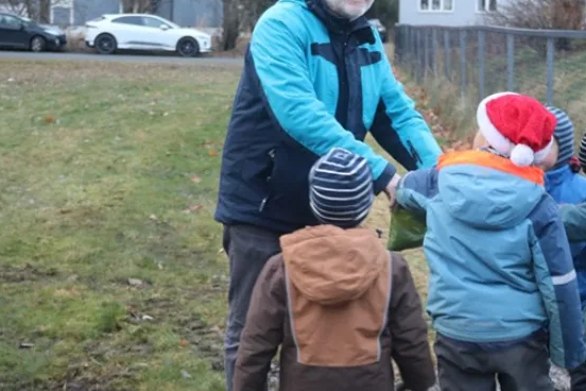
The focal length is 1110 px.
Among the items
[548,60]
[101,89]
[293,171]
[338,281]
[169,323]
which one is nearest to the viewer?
[338,281]

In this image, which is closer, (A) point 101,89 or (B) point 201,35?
(A) point 101,89

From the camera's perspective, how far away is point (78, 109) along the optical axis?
15026 mm

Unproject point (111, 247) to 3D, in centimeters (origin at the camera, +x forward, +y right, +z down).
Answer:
(765, -125, 35)

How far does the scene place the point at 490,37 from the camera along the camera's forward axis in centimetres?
1546

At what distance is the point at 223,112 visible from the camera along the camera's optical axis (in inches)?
615

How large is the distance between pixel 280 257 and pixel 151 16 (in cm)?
3448

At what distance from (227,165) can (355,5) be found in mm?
744

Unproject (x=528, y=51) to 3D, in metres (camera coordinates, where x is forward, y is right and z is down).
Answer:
(14.42, 3.06, -1.87)

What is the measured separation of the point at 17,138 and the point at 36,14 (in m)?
36.4

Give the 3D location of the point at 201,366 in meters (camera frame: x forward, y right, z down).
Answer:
(5.32, -0.44, 0.81)

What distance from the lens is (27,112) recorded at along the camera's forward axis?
14.8m

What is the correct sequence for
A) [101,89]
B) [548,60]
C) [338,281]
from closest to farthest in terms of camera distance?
[338,281], [548,60], [101,89]

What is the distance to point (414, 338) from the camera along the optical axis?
3462mm

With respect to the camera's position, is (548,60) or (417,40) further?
(417,40)

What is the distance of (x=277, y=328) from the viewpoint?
342cm

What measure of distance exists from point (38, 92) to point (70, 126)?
4712mm

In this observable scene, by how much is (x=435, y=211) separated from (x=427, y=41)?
17.7 m

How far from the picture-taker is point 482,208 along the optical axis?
348 cm

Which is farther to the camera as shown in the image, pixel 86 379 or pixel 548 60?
pixel 548 60

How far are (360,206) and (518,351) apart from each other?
72cm

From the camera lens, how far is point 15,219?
8337 millimetres

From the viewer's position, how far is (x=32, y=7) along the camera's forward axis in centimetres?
4690
